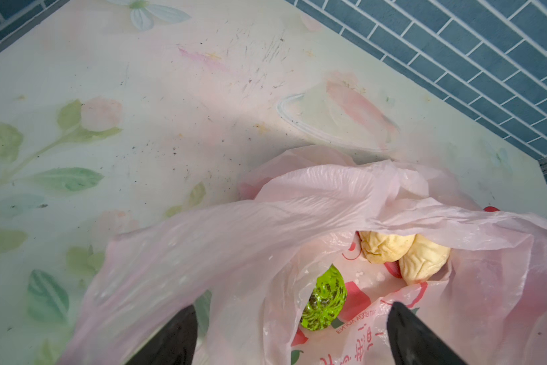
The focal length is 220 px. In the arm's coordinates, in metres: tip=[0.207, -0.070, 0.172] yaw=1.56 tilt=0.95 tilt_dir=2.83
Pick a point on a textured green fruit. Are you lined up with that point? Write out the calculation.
Textured green fruit: at (322, 299)
Going straight down, the gripper lands at: (225, 301)
Gap right in the image ~ 0.076 m
Gap up in the image ~ 0.002 m
Image right, in the arm's axes = (cos(yaw), sin(yaw)) = (cos(1.56), sin(1.56)) = (0.011, 1.000)
Image up, in the arm's axes = (-sin(yaw), cos(yaw)) = (-1.000, 0.011)
Move = gap right * image right + gap up * image up = 0.076 * (0.011, 1.000) + 0.002 * (-1.000, 0.011) = (-0.001, 0.076) m
Goal = tip + move = (0.207, -0.070) + (-0.001, 0.076) = (0.206, 0.006) m
Length of the move = sqrt((-0.001)**2 + 0.076**2) = 0.076 m
Lined up (within 0.02 m)? 0.076 >= 0.02, so no
